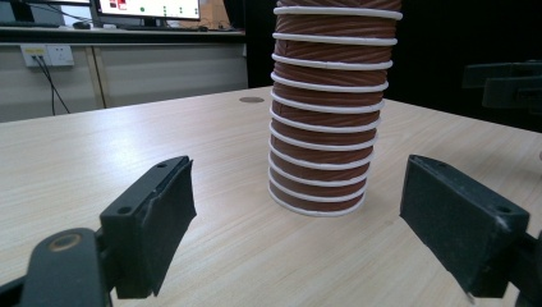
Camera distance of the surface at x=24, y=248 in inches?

6.9 inches

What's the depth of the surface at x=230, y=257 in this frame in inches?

6.9 inches

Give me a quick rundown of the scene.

A brown cylinder with white rings stands on a light wood-grain tabletop, with black gripper jaws open on either side of it. Behind it there's a dark-topped desk with a lit monitor, and a wall outlet with cables plugged in at the left.

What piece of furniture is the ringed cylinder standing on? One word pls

Table

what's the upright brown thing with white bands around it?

It's a brown cylinder with a ridged, wrapped-looking surface and evenly spaced white rings.

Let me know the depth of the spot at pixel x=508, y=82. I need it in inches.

8.5 inches

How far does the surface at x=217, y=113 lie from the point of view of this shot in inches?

18.0 inches

